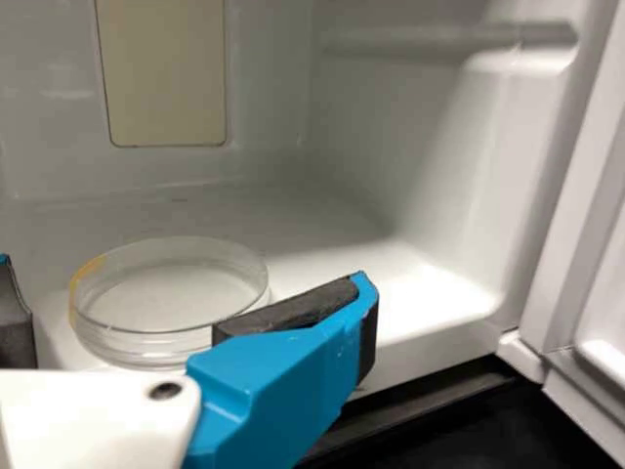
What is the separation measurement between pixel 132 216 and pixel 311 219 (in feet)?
0.493

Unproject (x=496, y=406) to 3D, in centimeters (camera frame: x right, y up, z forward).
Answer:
(11.8, -11.1, 27.9)

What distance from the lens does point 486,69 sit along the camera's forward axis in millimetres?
238

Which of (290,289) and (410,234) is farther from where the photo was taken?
(410,234)

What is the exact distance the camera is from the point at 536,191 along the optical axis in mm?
222

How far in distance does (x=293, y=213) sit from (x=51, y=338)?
22.3 cm

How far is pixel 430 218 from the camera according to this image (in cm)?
30.0

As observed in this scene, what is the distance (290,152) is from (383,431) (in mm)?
317

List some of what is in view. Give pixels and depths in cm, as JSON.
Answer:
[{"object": "petri dish", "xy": [168, 294], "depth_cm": 24.9}, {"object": "beige panel", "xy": [164, 73], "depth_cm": 39.8}, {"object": "incubator", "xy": [439, 195], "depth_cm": 28.7}]

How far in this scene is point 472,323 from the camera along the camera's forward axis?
25.1cm

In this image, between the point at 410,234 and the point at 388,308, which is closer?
the point at 388,308

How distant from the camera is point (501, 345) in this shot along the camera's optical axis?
26.9 centimetres

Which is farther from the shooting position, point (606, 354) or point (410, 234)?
point (410, 234)

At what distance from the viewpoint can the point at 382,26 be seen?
32.6 cm

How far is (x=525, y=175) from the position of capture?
22.3 cm

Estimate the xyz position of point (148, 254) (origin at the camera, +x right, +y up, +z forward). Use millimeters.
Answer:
(-98, -14, 269)

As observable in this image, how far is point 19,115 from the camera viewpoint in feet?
1.197

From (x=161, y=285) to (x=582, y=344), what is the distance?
0.221 metres
